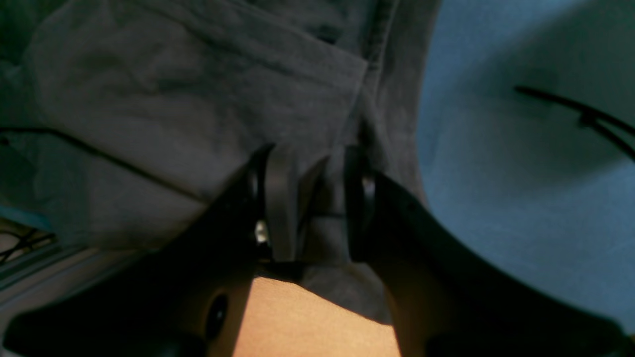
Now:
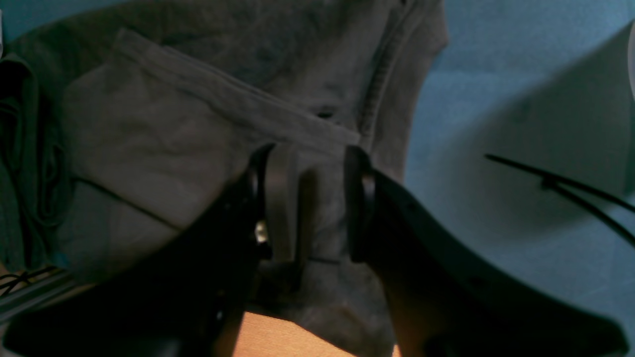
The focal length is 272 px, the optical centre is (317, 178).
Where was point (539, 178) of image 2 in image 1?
[578, 114]
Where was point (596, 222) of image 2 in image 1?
[632, 166]
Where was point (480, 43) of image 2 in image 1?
out of view
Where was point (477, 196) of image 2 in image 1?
[502, 136]
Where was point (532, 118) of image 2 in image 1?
[576, 40]
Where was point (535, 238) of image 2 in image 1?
[565, 184]
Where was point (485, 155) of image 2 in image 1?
[515, 88]
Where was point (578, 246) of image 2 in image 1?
[613, 193]
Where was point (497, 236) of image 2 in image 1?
[521, 181]
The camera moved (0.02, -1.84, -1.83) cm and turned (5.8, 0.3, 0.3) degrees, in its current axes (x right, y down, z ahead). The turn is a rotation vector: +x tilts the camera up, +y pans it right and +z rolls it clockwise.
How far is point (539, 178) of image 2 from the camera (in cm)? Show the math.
In image 1: (578, 114)
Lens distortion: small
Without the rotation = (578, 114) rotated by (-5.8, -0.3, -0.3) degrees = (570, 141)
Disparity in y = 141 - 178 = -37 px
Pixels from centre = 141 - 178 = -37 px
Depth = (focal length · move down - pixels from centre · move ahead) / disparity = (272 · (-1.84) - (-37) · (-1.83)) / (-37) = (-500.48 - 67.71) / (-37) = -568.19 / (-37) = 15.4 cm
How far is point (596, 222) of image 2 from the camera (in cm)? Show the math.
In image 1: (632, 166)
Lens distortion: too large to triangulate
Estimated depth ≈ 14.9 cm
